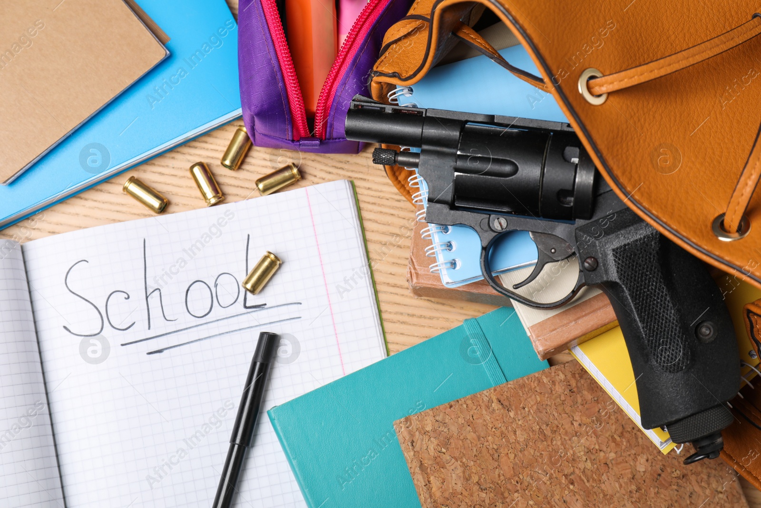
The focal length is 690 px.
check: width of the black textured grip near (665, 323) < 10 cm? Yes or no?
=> yes
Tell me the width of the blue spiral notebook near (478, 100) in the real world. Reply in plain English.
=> The true width of the blue spiral notebook near (478, 100) is 11.4 cm.
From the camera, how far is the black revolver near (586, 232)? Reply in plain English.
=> The distance between the lens and the black revolver near (586, 232) is 30.5 cm.
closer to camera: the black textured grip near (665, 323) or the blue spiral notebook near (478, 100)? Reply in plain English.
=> Of the black textured grip near (665, 323) and the blue spiral notebook near (478, 100), nearest the camera position is the black textured grip.
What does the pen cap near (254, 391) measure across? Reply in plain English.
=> The breadth of the pen cap near (254, 391) is about 1.1 cm.
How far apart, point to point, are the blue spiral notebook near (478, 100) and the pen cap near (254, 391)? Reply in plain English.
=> In the real scene, the blue spiral notebook near (478, 100) and the pen cap near (254, 391) are separated by 18.7 cm, point to point.
